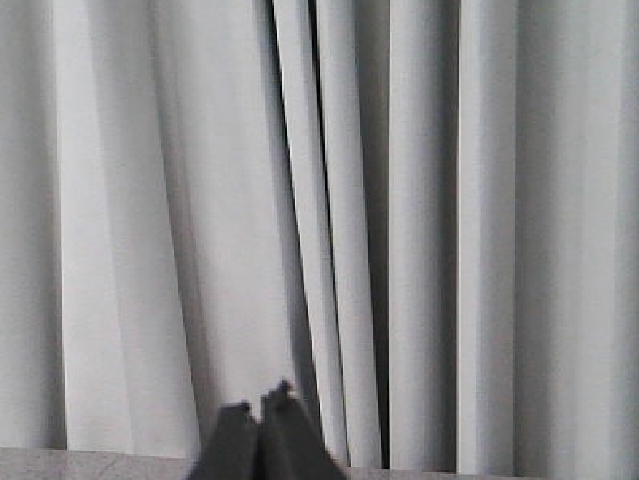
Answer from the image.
1. Guess how far the spot at (614, 380) is from the lens. Give it in cm. Number only.
67.3
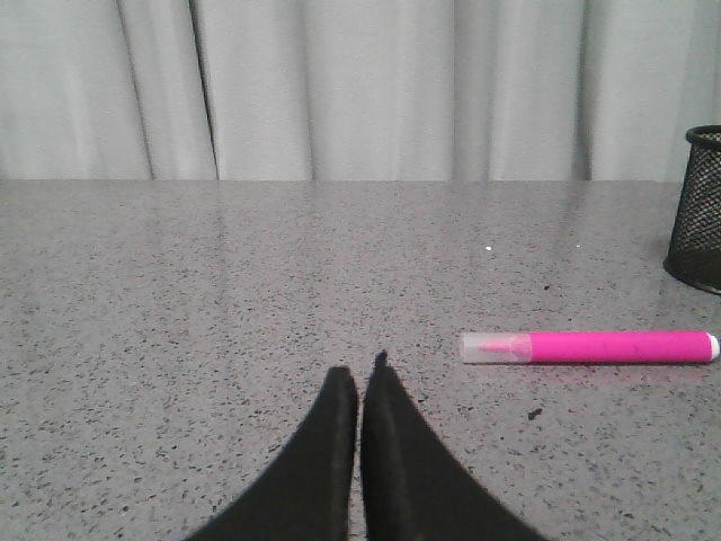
2. Guess how far the pen at (588, 348) is from the lens. Give it in cm. Number only.
28.4
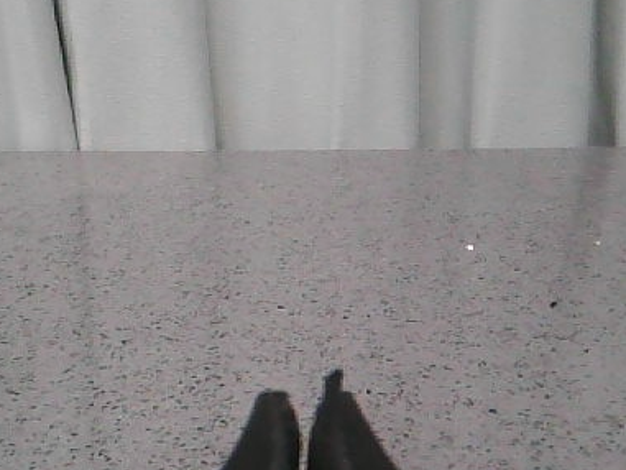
3. Guess how far the spot at (575, 102) is from the lens. Give it in cm. Number only.
62.7
